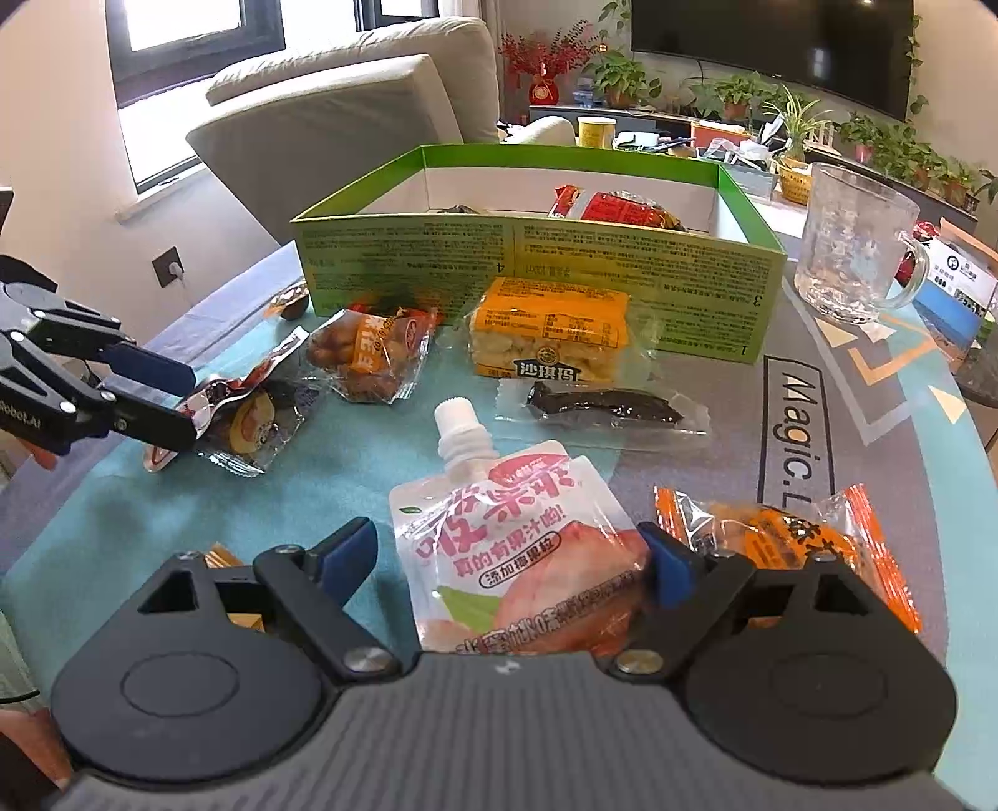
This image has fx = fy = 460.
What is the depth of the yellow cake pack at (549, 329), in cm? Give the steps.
Actual size ≈ 7.2 cm
Opposite edges: (469, 325), (627, 333)
Apparent size = sqrt((627 - 469)^2 + (333 - 325)^2) = 158 px
Distance = focal length * actual size / apparent size = 460 * 7.2 / 158 = 21.0 cm
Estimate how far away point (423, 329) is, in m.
0.248
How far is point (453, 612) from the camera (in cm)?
10.6
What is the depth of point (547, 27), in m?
1.863
